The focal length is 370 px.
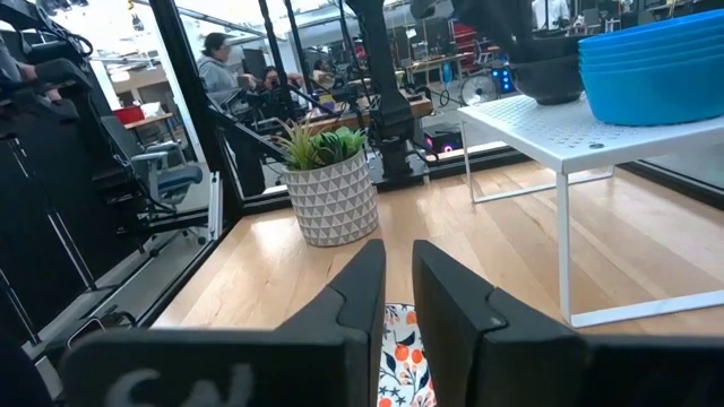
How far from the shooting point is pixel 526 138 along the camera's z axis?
0.34 meters

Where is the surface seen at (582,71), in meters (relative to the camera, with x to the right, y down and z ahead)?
(0.199, -0.123, 0.330)

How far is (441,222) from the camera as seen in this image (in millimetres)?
580

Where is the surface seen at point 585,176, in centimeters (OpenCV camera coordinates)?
(38.2, -5.1, 62.3)

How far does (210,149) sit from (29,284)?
2475 mm

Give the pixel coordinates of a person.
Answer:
[215, 62]

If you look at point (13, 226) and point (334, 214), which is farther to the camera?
point (13, 226)

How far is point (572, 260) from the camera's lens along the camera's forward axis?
0.41 metres

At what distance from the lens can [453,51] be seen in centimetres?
350.4

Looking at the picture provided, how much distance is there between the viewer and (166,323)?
0.47m

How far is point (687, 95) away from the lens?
0.878ft

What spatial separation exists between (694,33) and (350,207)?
41.3 centimetres

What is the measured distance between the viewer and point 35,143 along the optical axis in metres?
2.46

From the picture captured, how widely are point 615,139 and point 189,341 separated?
0.33m

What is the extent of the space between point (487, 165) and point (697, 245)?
42.5cm

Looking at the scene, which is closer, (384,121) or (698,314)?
(698,314)

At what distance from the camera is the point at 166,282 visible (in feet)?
1.92

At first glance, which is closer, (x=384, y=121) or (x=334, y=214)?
(x=334, y=214)
